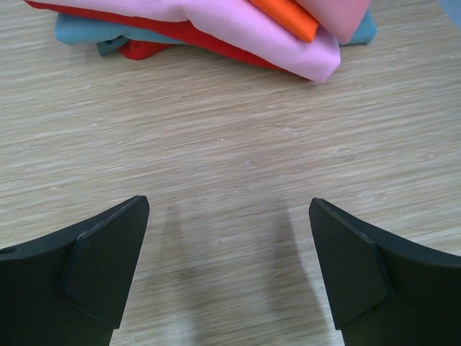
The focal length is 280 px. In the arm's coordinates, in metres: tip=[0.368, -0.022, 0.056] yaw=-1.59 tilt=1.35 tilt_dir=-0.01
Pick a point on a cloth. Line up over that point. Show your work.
Cloth: pixel (212, 25)
Going straight down, the gripper lands at: (230, 228)
Error right in the picture ≈ -0.010 m
Error up in the picture ≈ 0.116 m
Picture right, in the arm's axes = (cos(yaw), sin(yaw)) = (cos(-1.59), sin(-1.59)) = (-0.019, -1.000)
Picture up, in the arm's axes = (-sin(yaw), cos(yaw)) = (1.000, -0.019)
Move = error right × picture right + error up × picture up = -0.010 × (-0.019, -1.000) + 0.116 × (1.000, -0.019) = (0.116, 0.008) m
New position = tip + move = (0.368, -0.022) + (0.116, 0.008) = (0.484, -0.014) m
Length of the move = √(0.116² + 0.008²) = 0.116 m
Lined up before moving (within 0.02 m)? 0.116 ≥ 0.02, so no
